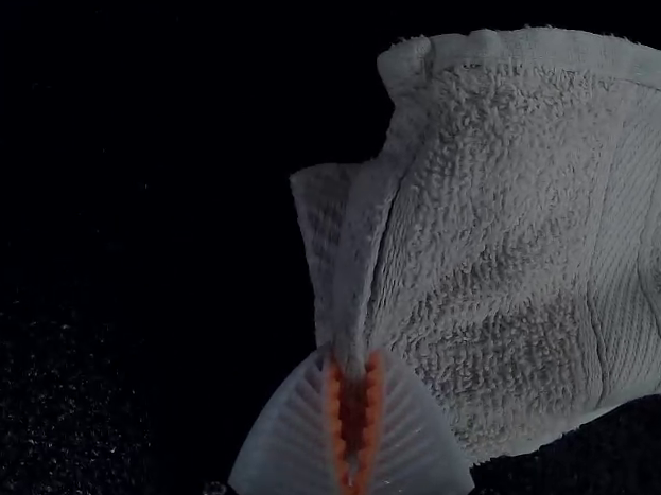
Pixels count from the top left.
**Question:** Give me the direct distance from the spot at [148, 475] to the spot at [97, 403].
(A) 3.6 centimeters
(B) 2.2 centimeters
**Answer:** B

**Question:** Along the viewing direction, how far away is the spot at [439, 358]?
(A) 13.8 centimeters
(B) 26.3 centimeters
(C) 7.2 centimeters
(D) 3.8 centimeters
**Answer:** A

**Question:** I'd like to know the distance between the spot at [6, 426] and the spot at [439, 358].
(A) 7.0 centimeters
(B) 11.6 centimeters
**Answer:** B

**Question:** how far the spot at [29, 435] from the spot at [428, 83]
(A) 13.6 centimeters
(B) 29.5 centimeters
(C) 20.0 centimeters
(D) 9.2 centimeters
**Answer:** A

**Question:** So how far away from us is the spot at [97, 403] in this picture?
(A) 13.0 centimeters
(B) 19.4 centimeters
(C) 8.7 centimeters
**Answer:** A

**Question:** What depth would a depth sensor at the camera report for the spot at [29, 435]?
(A) 25.4 centimeters
(B) 12.5 centimeters
**Answer:** B

**Question:** How much distance separates the camera from the spot at [6, 426]?
(A) 57.7 centimeters
(B) 26.7 centimeters
(C) 12.4 centimeters
(D) 124.5 centimeters
**Answer:** C

